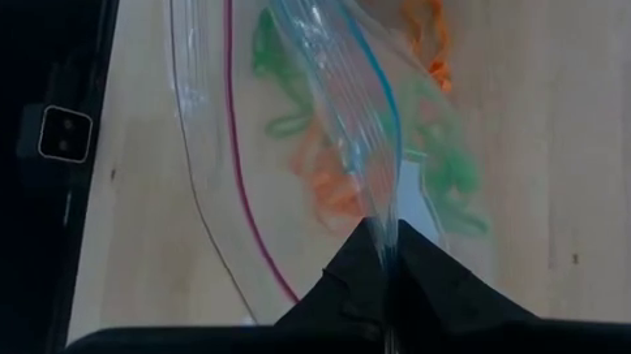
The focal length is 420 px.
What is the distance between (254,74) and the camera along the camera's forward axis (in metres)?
0.35

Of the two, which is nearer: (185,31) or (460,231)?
(460,231)

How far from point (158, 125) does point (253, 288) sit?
0.542 ft

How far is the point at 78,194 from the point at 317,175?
0.23m

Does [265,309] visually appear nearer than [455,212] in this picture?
No

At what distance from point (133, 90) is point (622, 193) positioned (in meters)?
0.39

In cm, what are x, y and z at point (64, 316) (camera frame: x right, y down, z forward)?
(-21.9, 12.2, 38.3)

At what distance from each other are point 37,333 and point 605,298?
451 millimetres

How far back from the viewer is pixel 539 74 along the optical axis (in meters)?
0.28

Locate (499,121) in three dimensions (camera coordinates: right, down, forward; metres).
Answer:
(0.126, -0.038, 0.280)

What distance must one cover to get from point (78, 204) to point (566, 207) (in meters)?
0.40

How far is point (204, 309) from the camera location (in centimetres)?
33.9

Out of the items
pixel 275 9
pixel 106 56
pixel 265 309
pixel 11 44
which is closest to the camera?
pixel 265 309

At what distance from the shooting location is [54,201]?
1.311 ft

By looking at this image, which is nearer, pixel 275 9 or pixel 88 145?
pixel 275 9

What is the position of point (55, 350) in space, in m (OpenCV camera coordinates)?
(-0.224, 0.150, 0.380)

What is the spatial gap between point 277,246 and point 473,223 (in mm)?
144

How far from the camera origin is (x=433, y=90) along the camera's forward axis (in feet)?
0.97

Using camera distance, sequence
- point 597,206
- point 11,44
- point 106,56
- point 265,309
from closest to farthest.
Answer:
1. point 597,206
2. point 265,309
3. point 106,56
4. point 11,44

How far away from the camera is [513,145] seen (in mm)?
275

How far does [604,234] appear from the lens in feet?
0.83

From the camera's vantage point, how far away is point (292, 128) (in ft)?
1.09

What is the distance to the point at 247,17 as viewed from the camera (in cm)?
35.7
